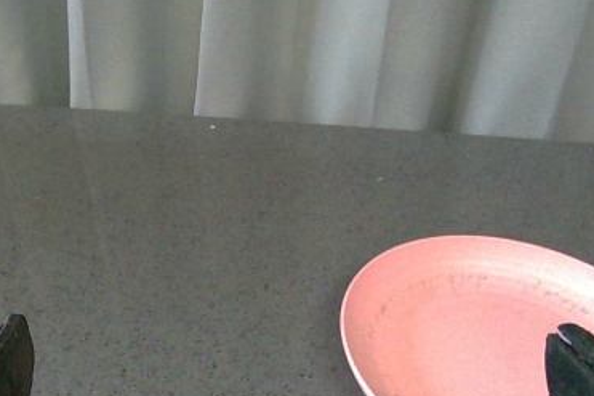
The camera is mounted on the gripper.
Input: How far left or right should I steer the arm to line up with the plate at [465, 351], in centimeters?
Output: right by 15 cm
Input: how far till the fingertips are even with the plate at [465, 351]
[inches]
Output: 9 in
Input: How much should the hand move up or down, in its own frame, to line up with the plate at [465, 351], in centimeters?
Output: down by 23 cm
